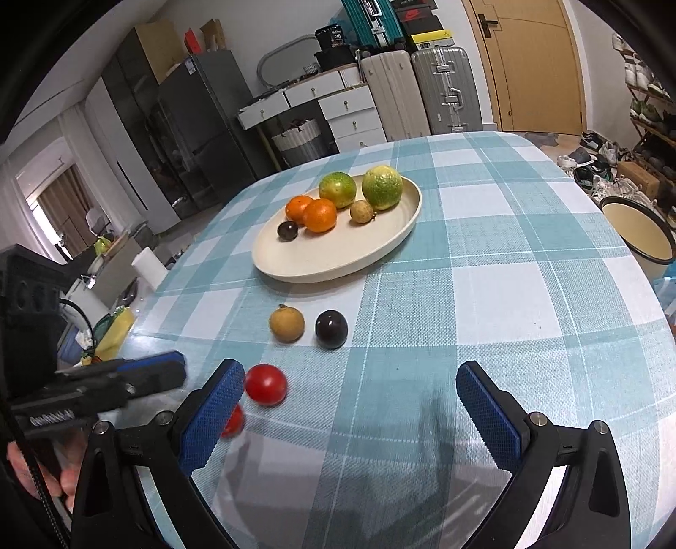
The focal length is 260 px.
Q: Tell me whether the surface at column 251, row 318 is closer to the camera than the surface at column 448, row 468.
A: No.
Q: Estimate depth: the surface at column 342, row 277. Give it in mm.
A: 249 millimeters.
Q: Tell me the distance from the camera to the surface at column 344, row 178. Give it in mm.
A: 309 millimeters.
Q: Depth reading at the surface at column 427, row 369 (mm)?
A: 161 millimeters.
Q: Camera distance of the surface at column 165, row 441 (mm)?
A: 54 millimeters.
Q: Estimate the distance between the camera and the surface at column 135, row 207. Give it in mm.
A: 2411 millimeters.
